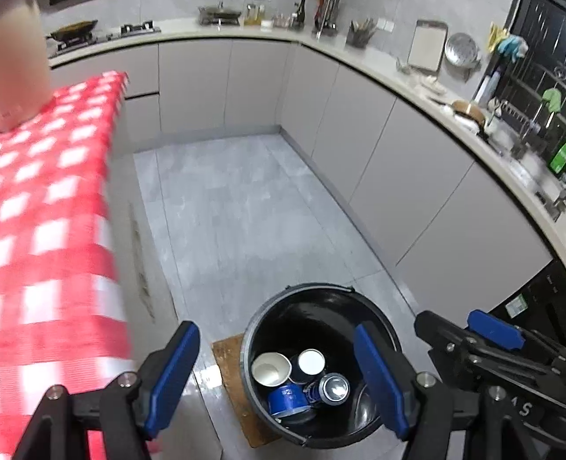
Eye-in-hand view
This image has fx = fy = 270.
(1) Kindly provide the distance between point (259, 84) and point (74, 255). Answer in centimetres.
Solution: My estimate is 180.1 centimetres.
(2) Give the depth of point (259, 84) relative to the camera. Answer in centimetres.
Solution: The depth is 163.4 centimetres.
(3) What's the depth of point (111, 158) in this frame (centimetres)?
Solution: 24.3 centimetres.
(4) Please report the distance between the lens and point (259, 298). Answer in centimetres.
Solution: Looks like 110.6 centimetres.
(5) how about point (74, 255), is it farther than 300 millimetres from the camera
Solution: no
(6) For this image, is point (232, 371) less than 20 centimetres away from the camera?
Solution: no
